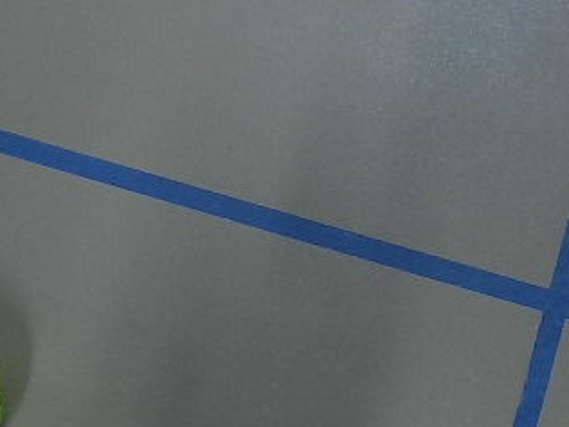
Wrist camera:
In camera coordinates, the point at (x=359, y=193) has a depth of 37 cm.
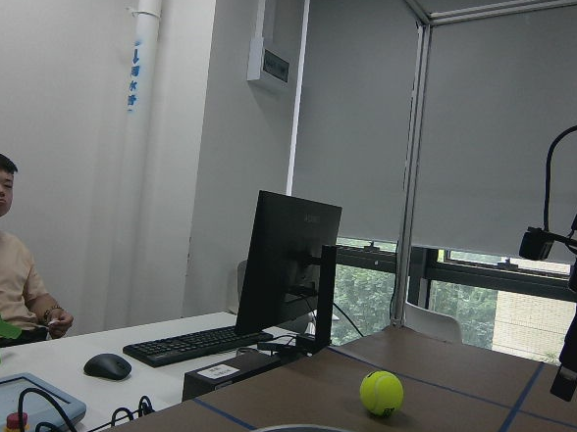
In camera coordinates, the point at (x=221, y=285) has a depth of 248 cm.
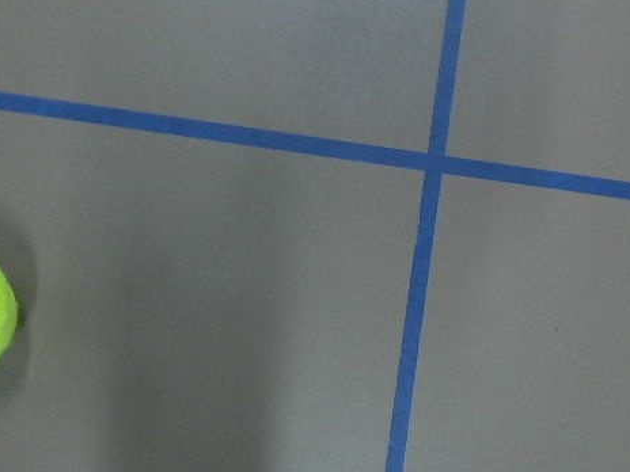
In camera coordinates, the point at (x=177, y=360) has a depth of 35 cm.
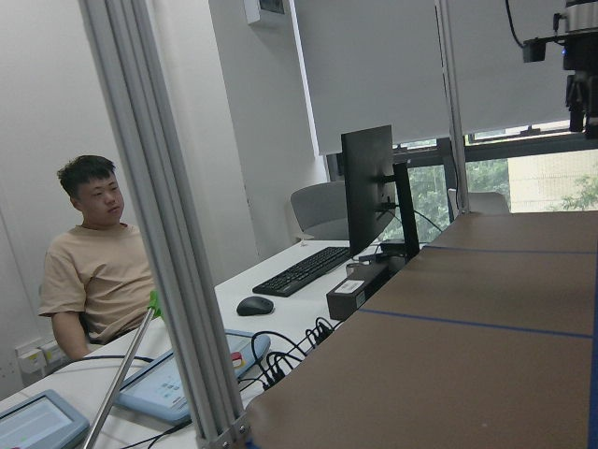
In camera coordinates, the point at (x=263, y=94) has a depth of 251 cm.
